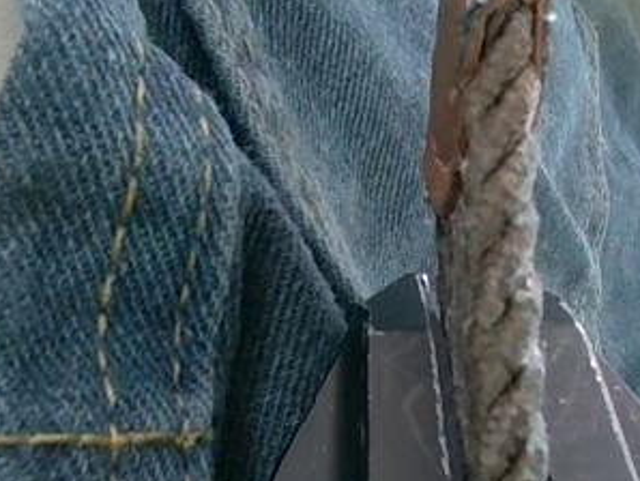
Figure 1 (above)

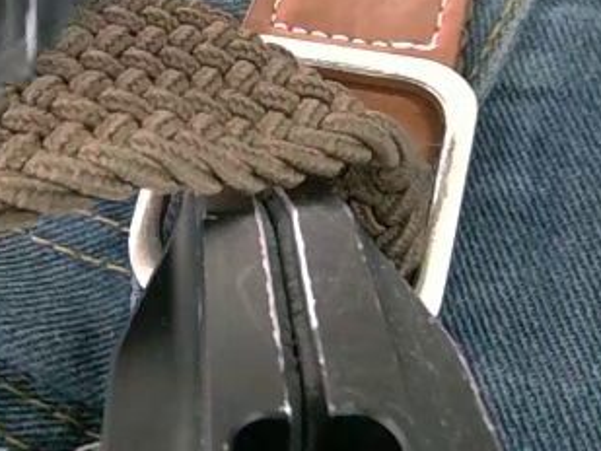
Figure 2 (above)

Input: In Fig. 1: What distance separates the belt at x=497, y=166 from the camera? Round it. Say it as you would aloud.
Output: Six centimetres.
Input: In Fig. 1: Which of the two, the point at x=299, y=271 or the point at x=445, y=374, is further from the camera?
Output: The point at x=299, y=271.
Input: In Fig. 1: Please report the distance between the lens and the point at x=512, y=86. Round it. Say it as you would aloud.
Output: Six centimetres.
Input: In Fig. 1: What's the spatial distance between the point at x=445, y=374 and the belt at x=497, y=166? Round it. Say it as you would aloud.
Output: Two centimetres.
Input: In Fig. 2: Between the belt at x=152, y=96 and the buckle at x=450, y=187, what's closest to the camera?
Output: The belt.
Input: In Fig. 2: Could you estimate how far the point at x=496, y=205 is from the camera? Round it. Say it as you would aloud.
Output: Eleven centimetres.
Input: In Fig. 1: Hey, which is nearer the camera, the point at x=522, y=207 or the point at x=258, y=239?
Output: The point at x=522, y=207.
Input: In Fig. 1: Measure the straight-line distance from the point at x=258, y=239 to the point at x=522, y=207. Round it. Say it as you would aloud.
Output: Three centimetres.
